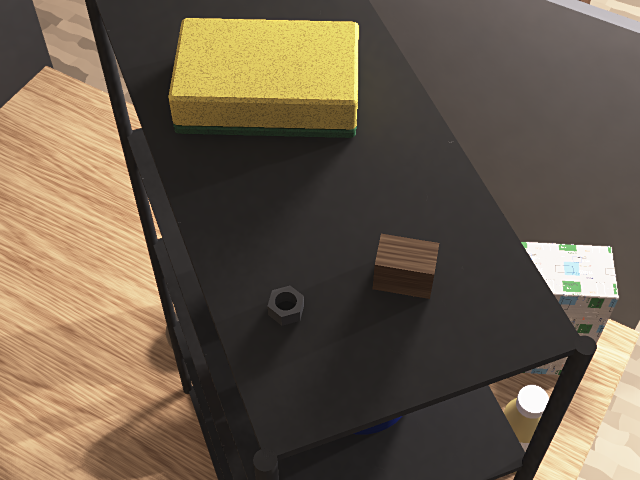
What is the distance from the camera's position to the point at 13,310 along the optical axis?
3.728 ft

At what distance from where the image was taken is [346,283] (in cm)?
47.1

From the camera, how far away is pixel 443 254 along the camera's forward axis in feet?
1.579

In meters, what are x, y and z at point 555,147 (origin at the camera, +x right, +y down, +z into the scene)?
(0.344, -0.135, 1.369)

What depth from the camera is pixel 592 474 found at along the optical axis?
67.04 inches

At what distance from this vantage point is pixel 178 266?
649 mm

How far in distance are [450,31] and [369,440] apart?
0.860 meters

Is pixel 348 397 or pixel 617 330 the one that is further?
pixel 617 330

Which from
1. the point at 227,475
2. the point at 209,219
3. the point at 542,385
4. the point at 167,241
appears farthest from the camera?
the point at 542,385

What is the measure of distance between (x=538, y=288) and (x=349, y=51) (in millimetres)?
170

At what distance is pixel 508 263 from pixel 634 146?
89.0 cm

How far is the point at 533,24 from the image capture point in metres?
1.229

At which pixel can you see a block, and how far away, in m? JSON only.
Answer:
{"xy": [405, 266], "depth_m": 0.450}

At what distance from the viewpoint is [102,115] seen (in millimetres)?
1326

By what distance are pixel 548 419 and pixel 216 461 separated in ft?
1.902

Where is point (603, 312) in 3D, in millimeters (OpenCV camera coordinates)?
(294, 75, 972)

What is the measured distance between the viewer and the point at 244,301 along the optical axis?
0.464 meters

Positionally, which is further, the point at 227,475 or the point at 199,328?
the point at 227,475
